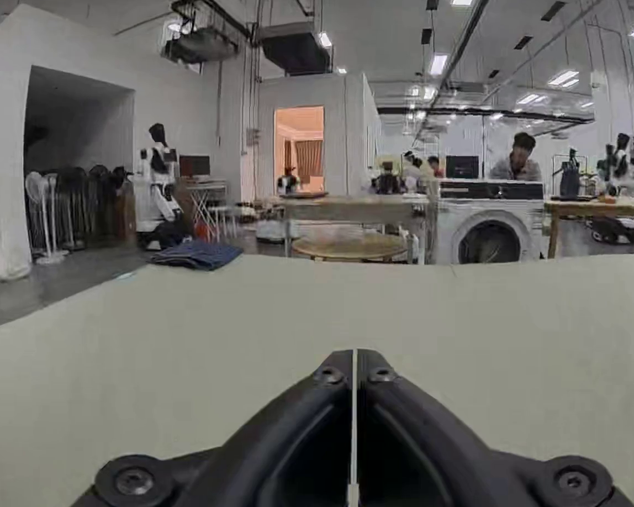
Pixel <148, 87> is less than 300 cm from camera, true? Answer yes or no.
no
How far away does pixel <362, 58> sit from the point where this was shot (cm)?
765.1 cm
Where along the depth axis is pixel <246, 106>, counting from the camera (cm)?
579.0 cm
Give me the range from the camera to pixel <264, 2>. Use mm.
5071 mm
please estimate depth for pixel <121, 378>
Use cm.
41.3 cm
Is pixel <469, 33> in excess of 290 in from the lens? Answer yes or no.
no
